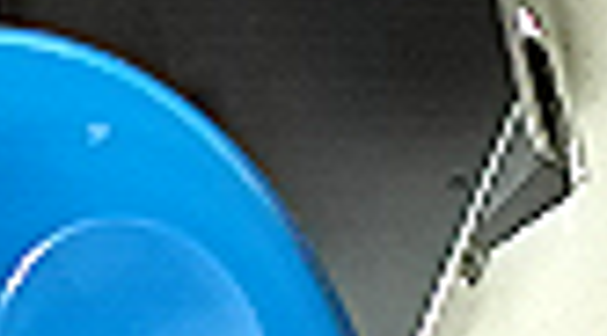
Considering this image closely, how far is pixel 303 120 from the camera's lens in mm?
443

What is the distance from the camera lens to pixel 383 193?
0.426m

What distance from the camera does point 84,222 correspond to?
18.9 cm

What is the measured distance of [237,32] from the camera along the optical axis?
455mm

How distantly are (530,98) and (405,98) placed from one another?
0.241ft

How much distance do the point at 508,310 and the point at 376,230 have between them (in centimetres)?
37.8

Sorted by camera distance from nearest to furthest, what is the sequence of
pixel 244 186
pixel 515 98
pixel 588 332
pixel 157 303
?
pixel 244 186, pixel 157 303, pixel 515 98, pixel 588 332

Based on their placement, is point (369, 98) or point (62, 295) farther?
point (369, 98)

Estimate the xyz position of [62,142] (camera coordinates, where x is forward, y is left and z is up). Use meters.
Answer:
(0.172, 0.065, 0.007)

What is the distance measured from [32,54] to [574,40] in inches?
24.22

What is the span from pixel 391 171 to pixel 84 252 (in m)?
0.264

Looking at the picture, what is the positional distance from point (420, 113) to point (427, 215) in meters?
0.064

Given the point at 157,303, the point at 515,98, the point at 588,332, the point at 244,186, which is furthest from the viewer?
the point at 588,332

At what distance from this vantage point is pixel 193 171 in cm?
15.7

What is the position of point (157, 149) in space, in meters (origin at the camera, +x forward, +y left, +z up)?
(0.160, 0.036, 0.005)

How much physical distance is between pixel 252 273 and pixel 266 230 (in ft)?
0.086

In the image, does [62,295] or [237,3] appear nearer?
[62,295]

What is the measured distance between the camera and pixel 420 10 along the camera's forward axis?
0.414 m

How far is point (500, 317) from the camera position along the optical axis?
0.749 m

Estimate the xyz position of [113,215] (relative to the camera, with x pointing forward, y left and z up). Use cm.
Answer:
(18.6, 5.5, -1.4)

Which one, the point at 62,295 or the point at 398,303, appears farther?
the point at 398,303

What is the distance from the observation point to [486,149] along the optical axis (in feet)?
1.328

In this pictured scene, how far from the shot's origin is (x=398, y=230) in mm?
424
